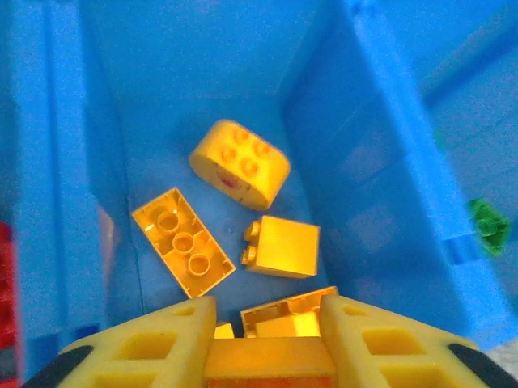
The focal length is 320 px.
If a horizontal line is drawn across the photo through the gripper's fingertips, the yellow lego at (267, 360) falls below it.
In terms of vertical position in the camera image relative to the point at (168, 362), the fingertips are further up.
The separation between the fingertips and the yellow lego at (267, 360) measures 1.7 cm.
